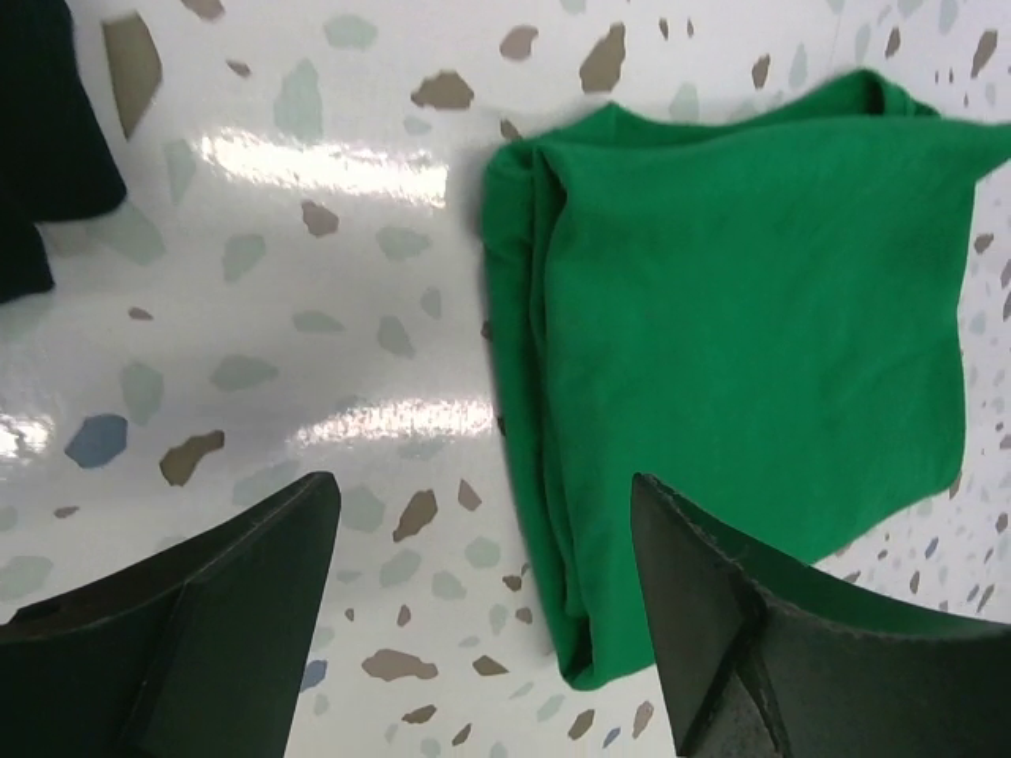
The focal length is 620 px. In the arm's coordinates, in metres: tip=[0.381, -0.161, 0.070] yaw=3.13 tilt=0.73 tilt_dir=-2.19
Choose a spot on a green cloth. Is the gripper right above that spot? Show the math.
Green cloth: at (724, 300)
Going straight down, the gripper lands at: (404, 417)
Error right in the picture: about 0.115 m
Error up in the picture: about 0.034 m
Picture right, in the arm's axes = (cos(yaw), sin(yaw)) = (cos(3.13), sin(3.13)) = (-1.000, 0.012)
Picture up, in the arm's axes = (-sin(yaw), cos(yaw)) = (-0.012, -1.000)
Move = error right * picture right + error up * picture up = 0.115 * (-1.000, 0.012) + 0.034 * (-0.012, -1.000) = (-0.115, -0.033) m
Goal = tip + move = (0.381, -0.161) + (-0.115, -0.033) = (0.266, -0.194) m
Distance to move = sqrt((-0.115)^2 + (-0.033)^2) = 0.120 m
Lined up (within 0.02 m)? 0.120 >= 0.02, so no
